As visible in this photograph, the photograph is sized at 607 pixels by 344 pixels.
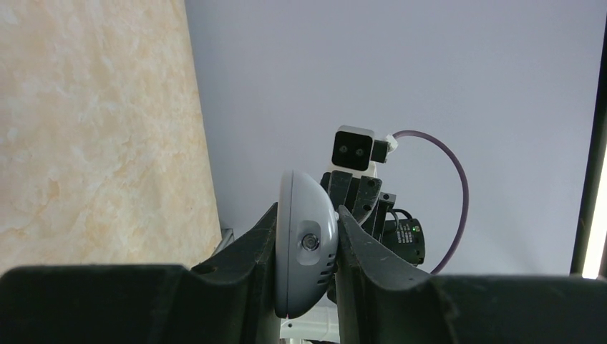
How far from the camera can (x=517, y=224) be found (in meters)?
0.817

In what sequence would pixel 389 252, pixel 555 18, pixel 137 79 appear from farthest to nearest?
pixel 555 18, pixel 137 79, pixel 389 252

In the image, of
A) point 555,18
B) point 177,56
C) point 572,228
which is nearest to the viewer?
point 177,56

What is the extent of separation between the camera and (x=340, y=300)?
0.109 metres

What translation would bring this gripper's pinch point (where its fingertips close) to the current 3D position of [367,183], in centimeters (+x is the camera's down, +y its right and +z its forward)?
(-0.8, 5.8, 15.6)

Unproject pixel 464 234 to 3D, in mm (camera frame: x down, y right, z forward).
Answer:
(170, 422, 834)

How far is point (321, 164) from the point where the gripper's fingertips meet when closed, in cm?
65.6

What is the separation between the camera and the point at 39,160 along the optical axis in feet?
1.002

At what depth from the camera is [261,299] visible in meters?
0.068

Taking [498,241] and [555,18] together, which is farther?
[498,241]

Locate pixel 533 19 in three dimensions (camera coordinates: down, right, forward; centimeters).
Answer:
(-34.2, 50.5, 68.6)

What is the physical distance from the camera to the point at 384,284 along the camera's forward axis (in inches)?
2.52

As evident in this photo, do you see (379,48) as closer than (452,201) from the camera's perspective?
Yes

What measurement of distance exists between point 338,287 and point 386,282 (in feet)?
0.174

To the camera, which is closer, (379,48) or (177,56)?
(177,56)

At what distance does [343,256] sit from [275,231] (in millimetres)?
25

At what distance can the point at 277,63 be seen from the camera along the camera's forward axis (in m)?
0.742

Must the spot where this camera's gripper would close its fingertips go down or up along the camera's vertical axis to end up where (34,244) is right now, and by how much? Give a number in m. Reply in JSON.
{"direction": "down", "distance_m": 0.051}

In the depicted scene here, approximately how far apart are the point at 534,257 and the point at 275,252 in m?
0.995

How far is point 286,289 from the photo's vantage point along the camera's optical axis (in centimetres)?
9.4

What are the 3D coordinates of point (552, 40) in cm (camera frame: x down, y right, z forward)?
(-29.9, 55.6, 69.5)

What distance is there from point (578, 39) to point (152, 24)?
35.24 inches

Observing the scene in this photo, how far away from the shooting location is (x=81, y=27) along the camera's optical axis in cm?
36.9

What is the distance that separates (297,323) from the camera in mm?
553

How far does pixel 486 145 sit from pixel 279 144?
0.519 meters

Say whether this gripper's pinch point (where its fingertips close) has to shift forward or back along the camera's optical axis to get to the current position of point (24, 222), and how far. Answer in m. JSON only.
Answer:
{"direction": "forward", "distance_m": 0.137}

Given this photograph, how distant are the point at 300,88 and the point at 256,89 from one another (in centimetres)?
11.0
